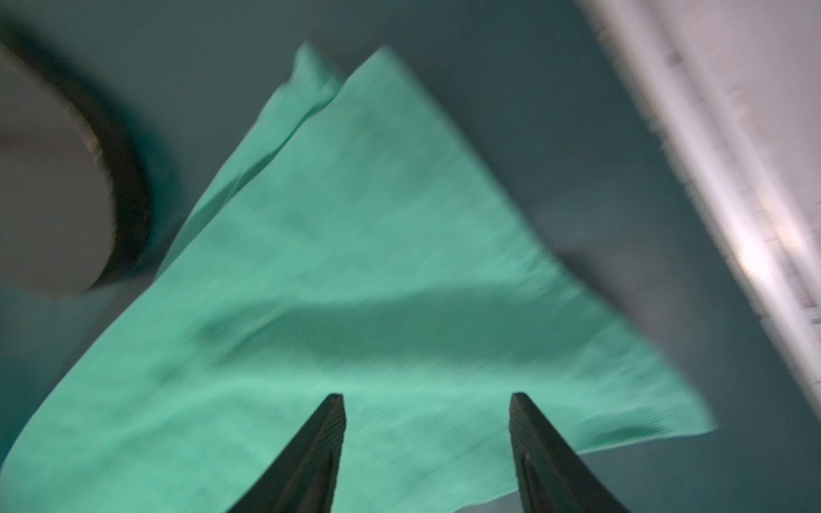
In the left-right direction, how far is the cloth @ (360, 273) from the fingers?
left 3.0 cm
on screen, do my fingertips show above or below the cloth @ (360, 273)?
below
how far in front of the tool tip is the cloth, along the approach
7.5 cm
